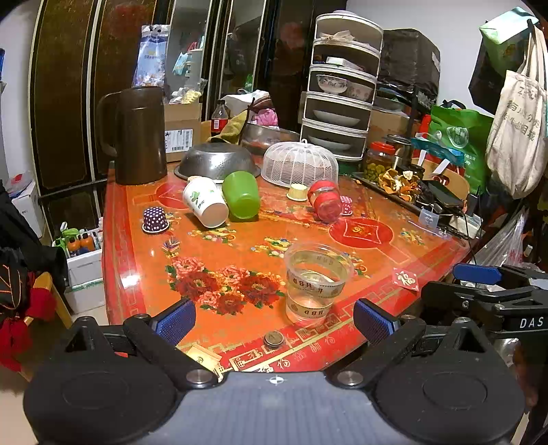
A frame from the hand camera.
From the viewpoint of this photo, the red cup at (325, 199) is 468 millimetres away.
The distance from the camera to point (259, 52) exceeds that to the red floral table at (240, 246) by 706 millimetres.
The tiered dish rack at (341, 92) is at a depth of 666 millimetres.
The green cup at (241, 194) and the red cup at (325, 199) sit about 156 millimetres from each other.
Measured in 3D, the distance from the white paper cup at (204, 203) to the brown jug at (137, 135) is 317 millimetres.
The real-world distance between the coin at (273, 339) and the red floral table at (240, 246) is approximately 176 millimetres.
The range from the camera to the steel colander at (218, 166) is 620 millimetres.
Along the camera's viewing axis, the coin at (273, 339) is 252 millimetres out.
